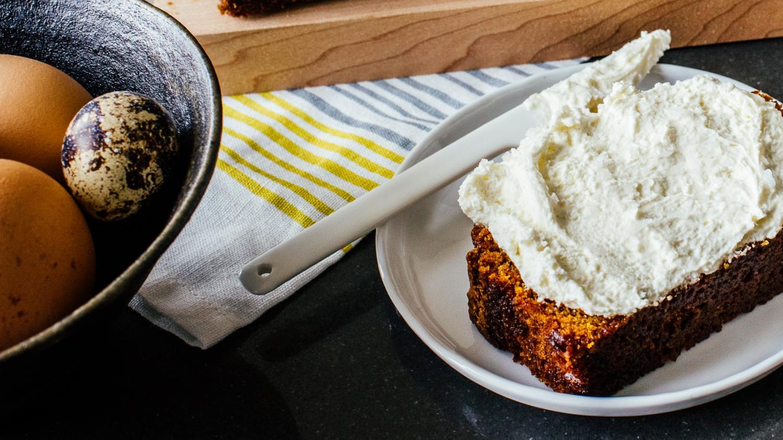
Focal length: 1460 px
(1) Estimate how far from the lens the cake slice with frosting near x=646, y=218 is.
1: 469 mm 2: 231 mm
Solution: 1: 469 mm
